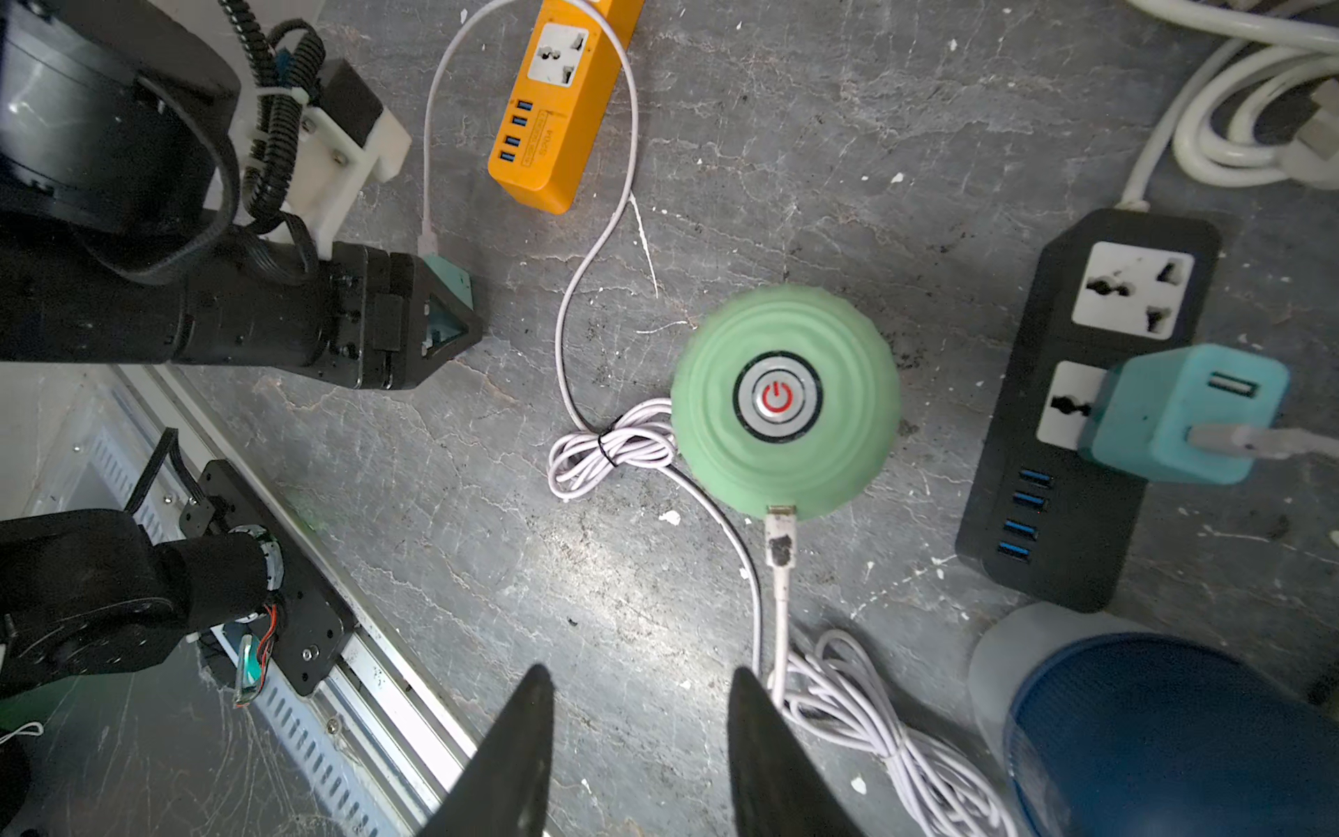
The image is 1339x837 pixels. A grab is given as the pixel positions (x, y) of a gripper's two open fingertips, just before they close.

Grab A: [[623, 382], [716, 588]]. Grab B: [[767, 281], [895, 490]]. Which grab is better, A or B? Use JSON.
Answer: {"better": "B", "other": "misses"}

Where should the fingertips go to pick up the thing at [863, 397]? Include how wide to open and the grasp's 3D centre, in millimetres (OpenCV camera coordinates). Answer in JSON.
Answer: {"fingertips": [[667, 398], [880, 497]], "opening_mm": 90, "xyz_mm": [48, 9, 187]}

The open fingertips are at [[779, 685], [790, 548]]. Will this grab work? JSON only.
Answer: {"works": false, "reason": "blocked"}

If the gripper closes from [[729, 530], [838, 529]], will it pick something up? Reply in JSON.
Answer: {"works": false, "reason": "blocked"}

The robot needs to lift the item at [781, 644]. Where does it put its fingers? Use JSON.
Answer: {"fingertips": [[753, 616], [813, 626]]}

